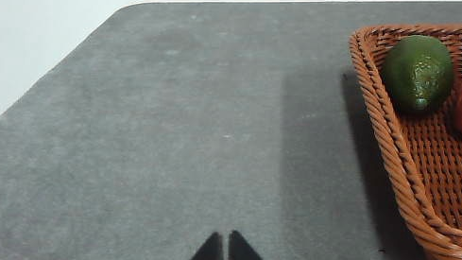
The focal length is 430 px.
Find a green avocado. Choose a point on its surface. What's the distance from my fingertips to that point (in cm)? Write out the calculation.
Where the fingertips would meet: at (229, 244), depth ≈ 12.3 cm
Green avocado: at (418, 72), depth ≈ 34.4 cm
Ahead = object depth − fingertip depth = 34.4 − 12.3 = 22.1 cm
Right of the fingertips ≈ 15.2 cm
Down from the fingertips ≈ -8.5 cm
Distance = √(ahead² + right² + down²) = √(22.1² + 15.2² + (-8.5)²) = 28.1 cm
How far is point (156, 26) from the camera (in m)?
0.635
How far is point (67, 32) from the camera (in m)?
0.759
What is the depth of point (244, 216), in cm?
29.2
